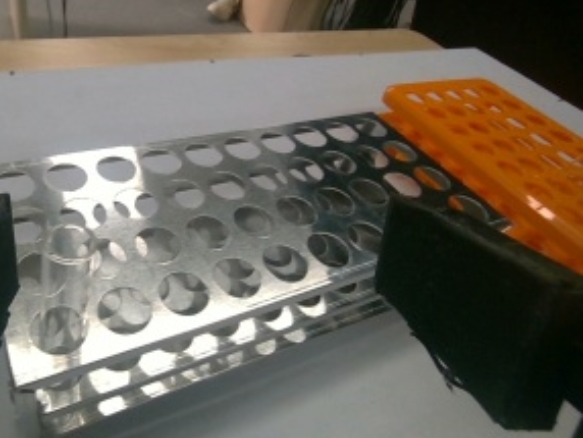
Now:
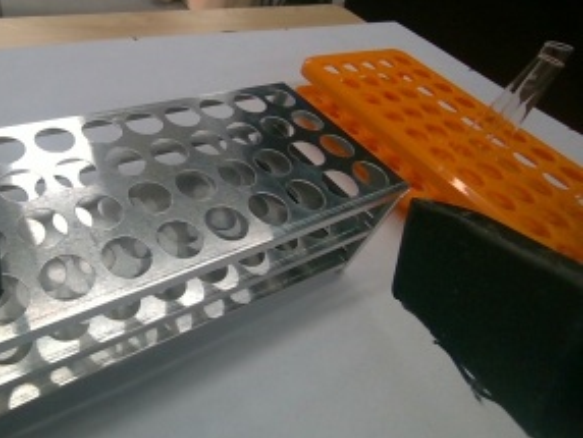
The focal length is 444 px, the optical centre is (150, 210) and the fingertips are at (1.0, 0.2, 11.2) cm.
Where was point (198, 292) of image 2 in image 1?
[251, 331]
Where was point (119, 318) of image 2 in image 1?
[173, 351]
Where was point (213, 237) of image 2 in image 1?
[270, 277]
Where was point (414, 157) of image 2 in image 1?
[506, 191]
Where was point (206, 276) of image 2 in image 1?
[261, 316]
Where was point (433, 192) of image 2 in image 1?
[525, 227]
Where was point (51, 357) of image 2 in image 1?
[103, 387]
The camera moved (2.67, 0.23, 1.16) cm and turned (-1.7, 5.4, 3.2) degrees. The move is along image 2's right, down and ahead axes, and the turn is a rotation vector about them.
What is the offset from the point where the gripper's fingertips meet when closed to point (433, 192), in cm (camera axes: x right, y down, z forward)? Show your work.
Match in image 1: (525, 227)
Lens distortion: small, but the parallax is too slight for a reliable depth
Depth ≈ 29.7 cm
Right of the camera ≈ 19.1 cm
Down from the camera ≈ -1.2 cm
Offset = (right, down, depth) - fingertips = (19.1, -1.2, 29.7) - (1.0, 0.2, 11.2) = (18.1, -1.4, 18.5) cm
Between the fingers? no
